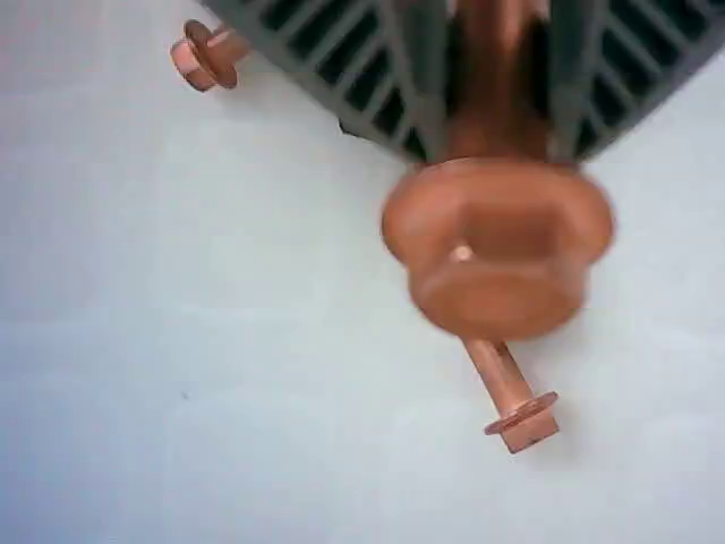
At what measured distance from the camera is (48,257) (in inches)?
9.51

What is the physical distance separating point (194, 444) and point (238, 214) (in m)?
0.116

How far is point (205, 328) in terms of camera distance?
0.844 feet

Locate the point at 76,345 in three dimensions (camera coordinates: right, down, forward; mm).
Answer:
(-130, 38, 246)

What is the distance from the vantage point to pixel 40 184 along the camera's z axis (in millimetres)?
239

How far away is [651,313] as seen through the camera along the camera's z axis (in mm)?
266

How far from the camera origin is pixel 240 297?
260 mm

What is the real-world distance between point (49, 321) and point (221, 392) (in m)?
0.087

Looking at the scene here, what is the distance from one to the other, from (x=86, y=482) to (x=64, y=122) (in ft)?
0.560

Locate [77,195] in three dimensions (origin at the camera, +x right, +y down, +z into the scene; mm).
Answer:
(-128, -33, 243)

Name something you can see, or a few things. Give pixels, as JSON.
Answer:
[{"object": "copper bolt", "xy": [495, 238]}]

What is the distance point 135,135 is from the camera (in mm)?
247

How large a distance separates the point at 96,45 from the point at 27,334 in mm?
138

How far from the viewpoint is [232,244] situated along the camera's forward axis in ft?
0.850

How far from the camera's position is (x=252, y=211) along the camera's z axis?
260 millimetres
